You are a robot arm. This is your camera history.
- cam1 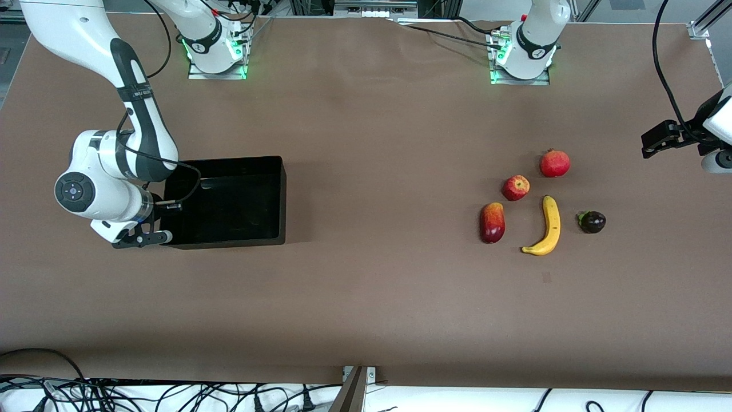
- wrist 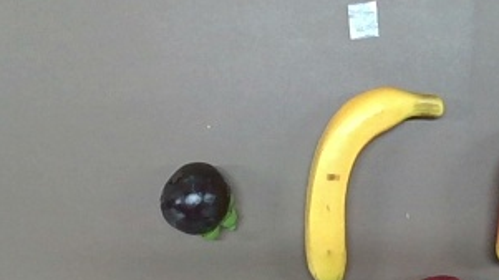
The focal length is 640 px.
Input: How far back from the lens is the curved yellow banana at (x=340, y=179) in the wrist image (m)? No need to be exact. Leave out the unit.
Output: 0.54
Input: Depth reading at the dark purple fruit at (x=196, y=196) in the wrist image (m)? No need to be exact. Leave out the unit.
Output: 0.54
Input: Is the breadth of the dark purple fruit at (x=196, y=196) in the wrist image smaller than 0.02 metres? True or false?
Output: false
